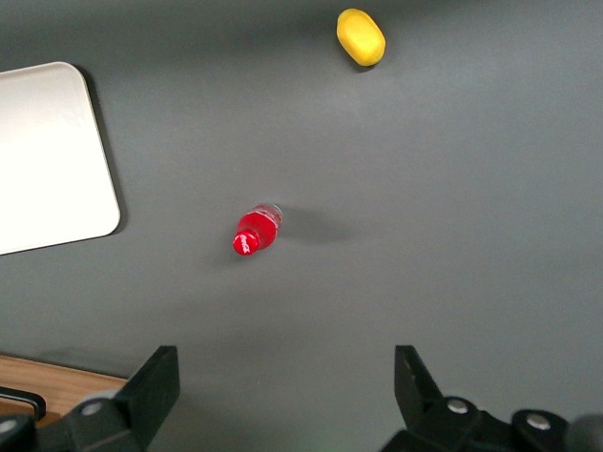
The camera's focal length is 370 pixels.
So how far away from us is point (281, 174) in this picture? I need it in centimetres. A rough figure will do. 58
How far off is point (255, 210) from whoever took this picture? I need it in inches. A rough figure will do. 21
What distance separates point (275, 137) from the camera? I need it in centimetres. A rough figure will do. 57
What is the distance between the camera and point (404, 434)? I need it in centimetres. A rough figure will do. 8
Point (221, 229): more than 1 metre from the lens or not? No.
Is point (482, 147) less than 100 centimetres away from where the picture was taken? Yes.
